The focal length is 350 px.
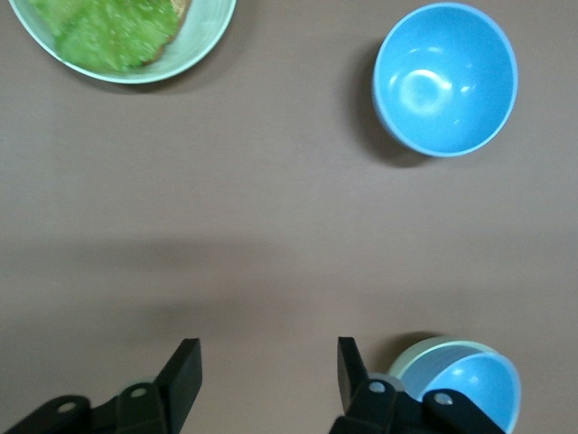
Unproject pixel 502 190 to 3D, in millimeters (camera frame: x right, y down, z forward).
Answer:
(231, -33, 380)

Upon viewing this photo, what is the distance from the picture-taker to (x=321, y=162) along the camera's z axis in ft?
1.18

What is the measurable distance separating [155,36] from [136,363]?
0.31m

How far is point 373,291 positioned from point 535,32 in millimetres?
325

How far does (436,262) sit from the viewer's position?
380mm

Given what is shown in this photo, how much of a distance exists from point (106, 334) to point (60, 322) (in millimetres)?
46

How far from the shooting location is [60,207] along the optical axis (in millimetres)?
338

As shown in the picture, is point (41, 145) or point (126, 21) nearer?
point (126, 21)

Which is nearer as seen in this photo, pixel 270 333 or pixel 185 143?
pixel 185 143

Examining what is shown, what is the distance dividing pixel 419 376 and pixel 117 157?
0.35m

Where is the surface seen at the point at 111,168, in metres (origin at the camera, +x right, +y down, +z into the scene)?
(-0.176, -0.051, 0.340)

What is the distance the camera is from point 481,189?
37.8cm

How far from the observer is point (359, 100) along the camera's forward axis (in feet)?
1.17

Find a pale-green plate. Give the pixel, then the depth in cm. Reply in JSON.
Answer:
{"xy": [211, 37], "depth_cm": 31.4}

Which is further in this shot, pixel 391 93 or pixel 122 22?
pixel 391 93

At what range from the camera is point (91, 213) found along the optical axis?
34.1 cm

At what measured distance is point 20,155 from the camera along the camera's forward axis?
33.0 centimetres

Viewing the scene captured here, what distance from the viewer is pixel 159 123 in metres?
0.34
